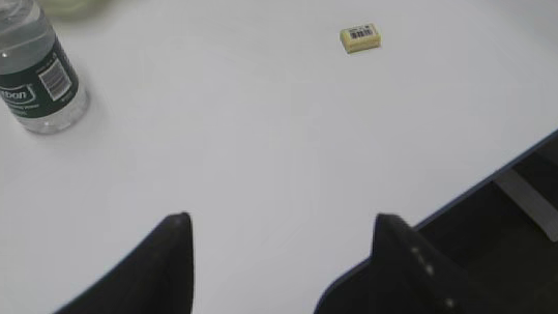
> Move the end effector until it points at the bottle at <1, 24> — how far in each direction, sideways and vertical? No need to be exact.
18 centimetres left, 1 centimetre up
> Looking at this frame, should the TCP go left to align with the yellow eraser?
no
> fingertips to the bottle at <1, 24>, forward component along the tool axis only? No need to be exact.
about 24 centimetres
